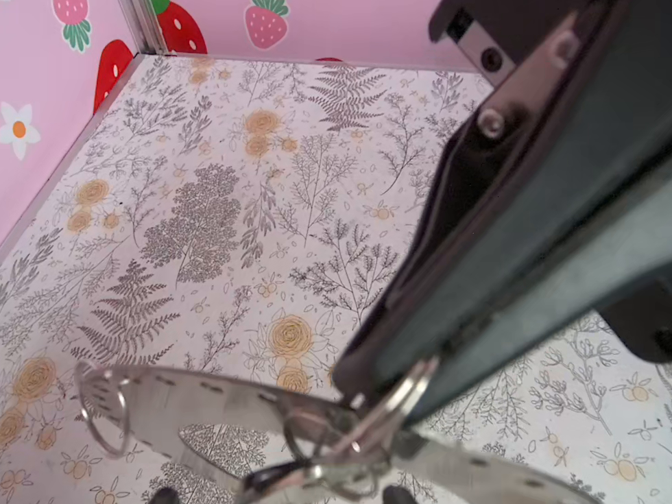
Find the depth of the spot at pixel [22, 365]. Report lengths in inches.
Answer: About 15.8in.
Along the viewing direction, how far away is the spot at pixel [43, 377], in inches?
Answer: About 15.5in.
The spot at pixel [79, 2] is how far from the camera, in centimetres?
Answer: About 57.6cm.
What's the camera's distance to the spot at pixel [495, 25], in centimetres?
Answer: About 11.2cm.
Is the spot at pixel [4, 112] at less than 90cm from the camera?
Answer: Yes.
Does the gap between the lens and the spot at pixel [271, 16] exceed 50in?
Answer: No.
